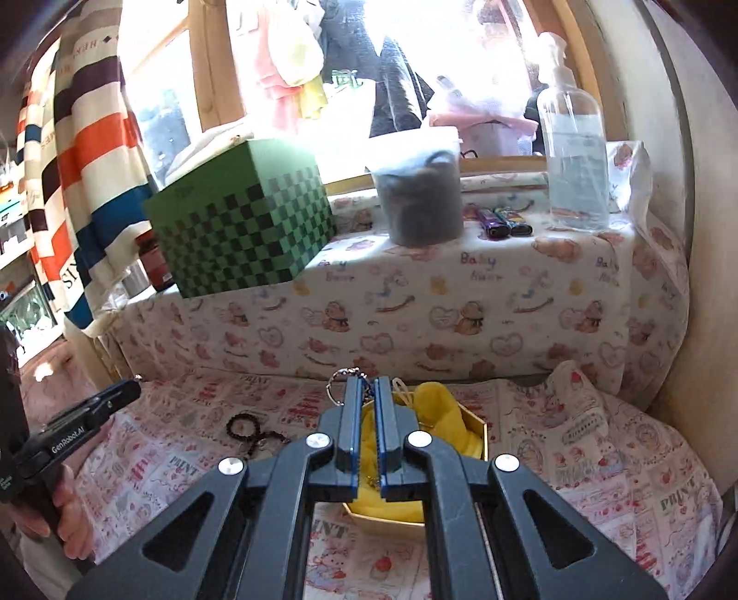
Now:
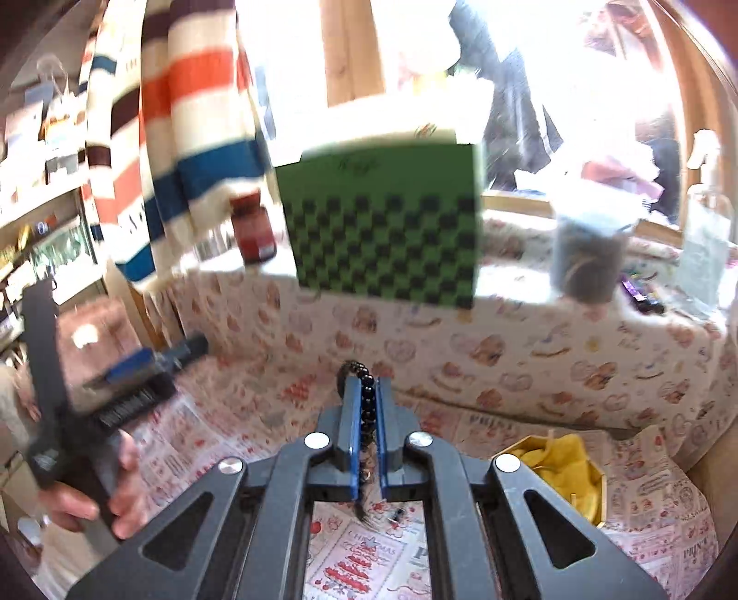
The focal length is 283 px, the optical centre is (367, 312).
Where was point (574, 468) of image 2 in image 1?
[447, 420]
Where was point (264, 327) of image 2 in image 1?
[180, 343]
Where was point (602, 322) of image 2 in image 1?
[438, 259]
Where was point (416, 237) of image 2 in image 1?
[233, 232]
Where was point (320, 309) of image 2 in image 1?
[206, 314]
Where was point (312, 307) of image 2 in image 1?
[201, 315]
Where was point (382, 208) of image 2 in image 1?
[206, 217]
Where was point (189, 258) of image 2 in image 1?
[121, 298]
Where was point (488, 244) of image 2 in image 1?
[340, 224]
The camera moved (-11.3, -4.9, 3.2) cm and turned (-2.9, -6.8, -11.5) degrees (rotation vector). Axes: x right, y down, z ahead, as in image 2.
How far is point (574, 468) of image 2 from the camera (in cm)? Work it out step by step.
In image 1: (447, 420)
Lens distortion: too large to triangulate
Depth by eye ≈ 17.0 cm
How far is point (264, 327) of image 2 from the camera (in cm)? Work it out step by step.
In image 1: (180, 343)
Lens distortion: too large to triangulate
Depth by eye ≈ 39.7 cm
